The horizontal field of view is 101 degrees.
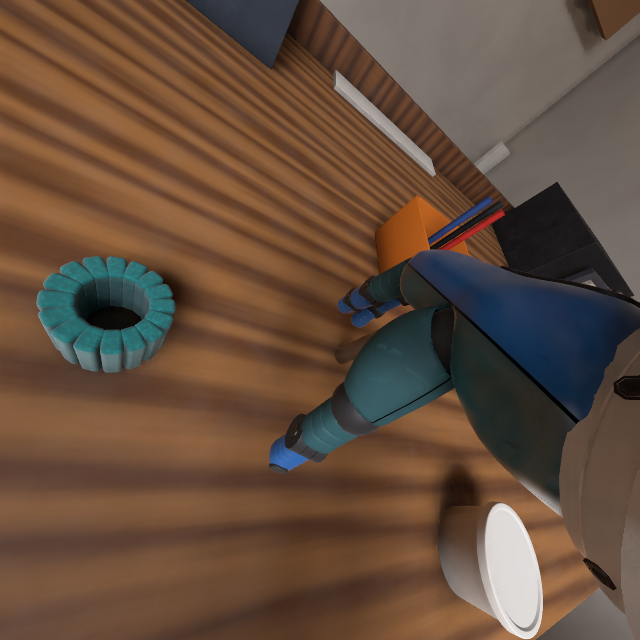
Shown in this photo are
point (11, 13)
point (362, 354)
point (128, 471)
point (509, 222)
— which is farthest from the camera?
point (509, 222)

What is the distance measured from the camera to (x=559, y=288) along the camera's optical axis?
0.061 m

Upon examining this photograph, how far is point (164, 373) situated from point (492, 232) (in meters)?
1.198

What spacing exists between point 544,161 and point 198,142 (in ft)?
6.645

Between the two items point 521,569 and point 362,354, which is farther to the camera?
point 521,569

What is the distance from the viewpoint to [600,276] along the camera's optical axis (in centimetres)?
91.6

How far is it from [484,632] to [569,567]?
0.921 feet

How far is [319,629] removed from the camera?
0.202m

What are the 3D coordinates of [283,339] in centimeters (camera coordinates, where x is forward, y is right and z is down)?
(28.4, -4.0, 2.1)

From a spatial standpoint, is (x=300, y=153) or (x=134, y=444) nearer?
(x=134, y=444)

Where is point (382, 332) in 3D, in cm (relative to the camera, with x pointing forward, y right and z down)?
(9.1, 2.2, 0.4)

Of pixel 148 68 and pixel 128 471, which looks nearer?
pixel 128 471

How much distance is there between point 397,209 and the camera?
1.925 ft

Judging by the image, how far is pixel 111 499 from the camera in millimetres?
165

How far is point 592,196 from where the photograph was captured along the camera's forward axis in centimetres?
129.8

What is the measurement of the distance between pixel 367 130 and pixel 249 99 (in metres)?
0.365

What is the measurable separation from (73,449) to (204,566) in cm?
11.6

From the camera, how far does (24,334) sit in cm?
17.1

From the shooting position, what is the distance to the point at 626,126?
126.2 centimetres

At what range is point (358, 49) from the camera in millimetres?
638

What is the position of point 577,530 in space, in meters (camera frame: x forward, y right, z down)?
(0.046, 0.045, 0.037)

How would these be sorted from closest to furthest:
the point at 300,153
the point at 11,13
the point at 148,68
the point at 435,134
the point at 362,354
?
the point at 362,354 → the point at 11,13 → the point at 148,68 → the point at 300,153 → the point at 435,134

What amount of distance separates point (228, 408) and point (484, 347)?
213 millimetres
